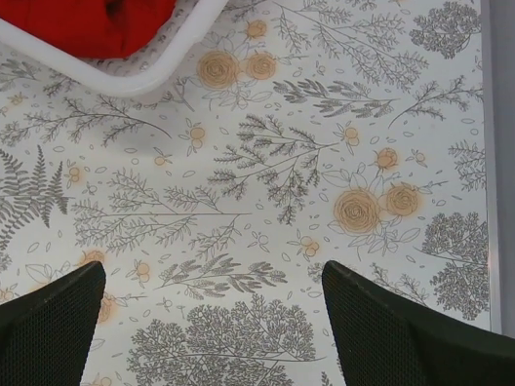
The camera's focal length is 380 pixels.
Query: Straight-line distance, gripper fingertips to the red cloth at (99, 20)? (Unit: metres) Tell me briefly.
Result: The gap between the jaw tips and the red cloth at (99, 20) is about 0.270 m.
